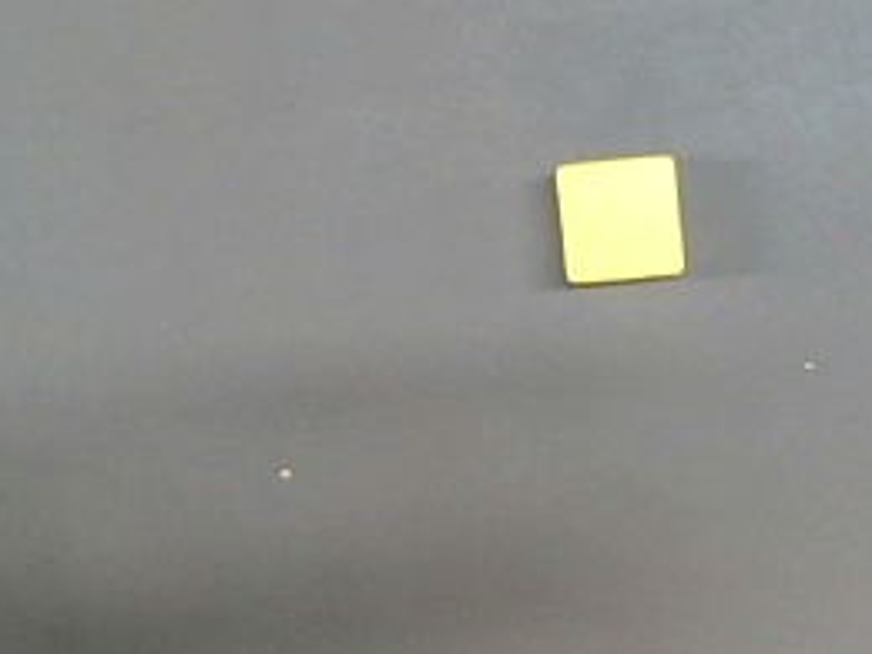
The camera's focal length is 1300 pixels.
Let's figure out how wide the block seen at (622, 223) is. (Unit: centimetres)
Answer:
4.9
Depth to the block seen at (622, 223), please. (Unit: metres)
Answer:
0.540
